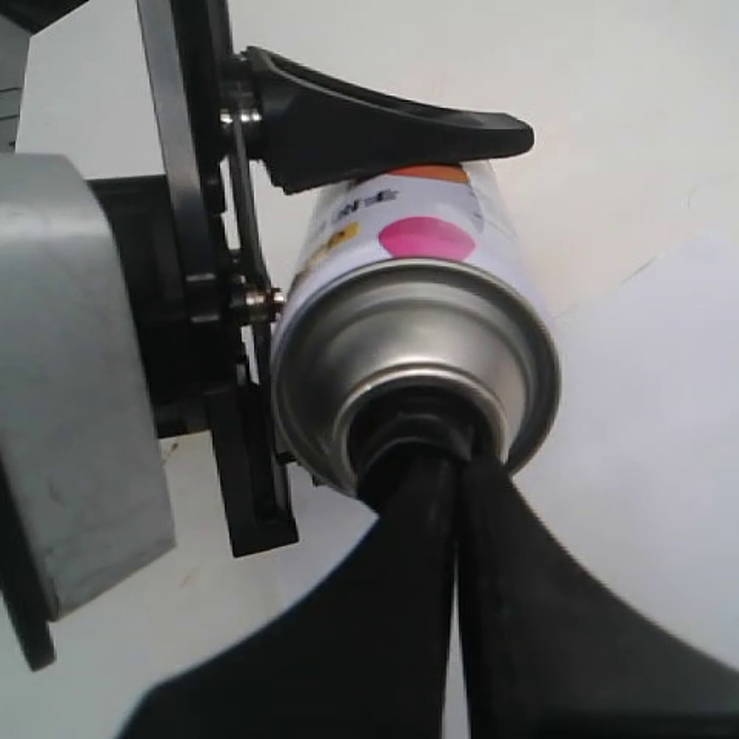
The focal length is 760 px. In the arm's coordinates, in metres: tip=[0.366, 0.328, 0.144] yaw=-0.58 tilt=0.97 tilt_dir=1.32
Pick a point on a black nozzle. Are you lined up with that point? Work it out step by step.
Black nozzle: at (397, 413)
Spot straight below the gripper: (642, 678)
Error right in the picture: about -0.008 m
Error up in the picture: about 0.023 m
Picture right, in the arm's axes = (cos(yaw), sin(yaw)) = (cos(-0.58), sin(-0.58)) = (0.836, -0.548)
Picture up, in the arm's axes = (-sin(yaw), cos(yaw)) = (0.548, 0.836)
Move = error right * picture right + error up * picture up = -0.008 * (0.836, -0.548) + 0.023 * (0.548, 0.836) = (0.006, 0.024) m
Target = tip + move = (0.366, 0.328) + (0.006, 0.024) = (0.372, 0.352) m
Length of the move = sqrt(0.006^2 + 0.024^2) = 0.025 m
Lined up (within 0.02 m)? 0.025 >= 0.02, so no
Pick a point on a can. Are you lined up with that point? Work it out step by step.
Can: at (417, 330)
Spot straight below the gripper: (642, 678)
Error right in the picture: about -0.004 m
Error up in the picture: about 0.039 m
Picture right, in the arm's axes = (cos(yaw), sin(yaw)) = (cos(-0.58), sin(-0.58)) = (0.836, -0.548)
Picture up, in the arm's axes = (-sin(yaw), cos(yaw)) = (0.548, 0.836)
Move = error right * picture right + error up * picture up = -0.004 * (0.836, -0.548) + 0.039 * (0.548, 0.836) = (0.018, 0.035) m
Target = tip + move = (0.366, 0.328) + (0.018, 0.035) = (0.384, 0.363) m
Length of the move = sqrt(0.018^2 + 0.035^2) = 0.039 m
Lined up (within 0.02 m)? 0.039 >= 0.02, so no
